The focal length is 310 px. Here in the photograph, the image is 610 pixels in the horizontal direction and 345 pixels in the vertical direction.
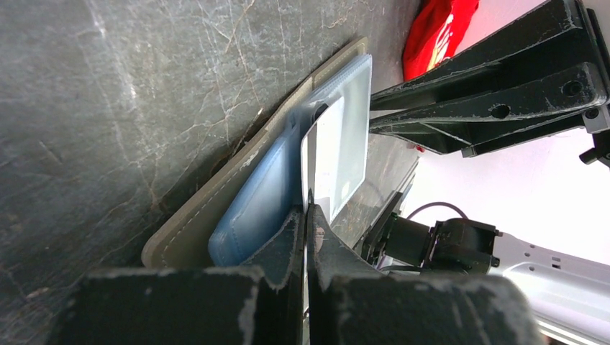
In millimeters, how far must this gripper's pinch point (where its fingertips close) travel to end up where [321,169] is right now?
23

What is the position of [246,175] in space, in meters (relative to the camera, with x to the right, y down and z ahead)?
(-0.023, 0.001, 0.110)

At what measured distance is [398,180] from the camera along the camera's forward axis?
0.51 metres

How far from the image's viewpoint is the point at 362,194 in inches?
11.96

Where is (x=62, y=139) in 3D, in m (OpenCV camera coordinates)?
(-0.049, -0.007, 0.061)

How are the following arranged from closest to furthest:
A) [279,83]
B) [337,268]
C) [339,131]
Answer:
[337,268]
[279,83]
[339,131]

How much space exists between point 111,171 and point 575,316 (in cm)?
48.7

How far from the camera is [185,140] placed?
0.09 meters

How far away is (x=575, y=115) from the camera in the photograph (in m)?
0.18

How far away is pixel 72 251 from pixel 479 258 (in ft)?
1.37

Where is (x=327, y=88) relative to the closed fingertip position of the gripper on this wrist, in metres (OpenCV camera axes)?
(0.011, -0.060, 0.002)

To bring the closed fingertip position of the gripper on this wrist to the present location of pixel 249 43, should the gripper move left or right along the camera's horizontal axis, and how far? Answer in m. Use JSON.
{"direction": "left", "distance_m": 0.018}

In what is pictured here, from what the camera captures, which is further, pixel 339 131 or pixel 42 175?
pixel 339 131

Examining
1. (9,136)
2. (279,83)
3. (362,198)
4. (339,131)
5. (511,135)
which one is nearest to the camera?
(9,136)

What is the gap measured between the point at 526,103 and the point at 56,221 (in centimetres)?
20.3

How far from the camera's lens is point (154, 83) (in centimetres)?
7.5

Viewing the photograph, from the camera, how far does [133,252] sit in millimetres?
83

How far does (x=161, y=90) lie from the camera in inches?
3.04

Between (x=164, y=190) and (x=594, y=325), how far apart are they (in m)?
0.48

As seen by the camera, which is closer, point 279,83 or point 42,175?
point 42,175

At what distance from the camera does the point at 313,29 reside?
0.439ft

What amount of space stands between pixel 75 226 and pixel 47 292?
0.049 feet

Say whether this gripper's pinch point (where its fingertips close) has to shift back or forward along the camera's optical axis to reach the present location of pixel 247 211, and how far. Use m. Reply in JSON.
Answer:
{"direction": "back", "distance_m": 0.044}

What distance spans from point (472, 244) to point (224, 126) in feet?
1.29

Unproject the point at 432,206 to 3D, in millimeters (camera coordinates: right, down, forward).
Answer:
(293, 79, 742)

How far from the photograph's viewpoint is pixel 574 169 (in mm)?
596

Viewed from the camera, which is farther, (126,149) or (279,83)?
(279,83)
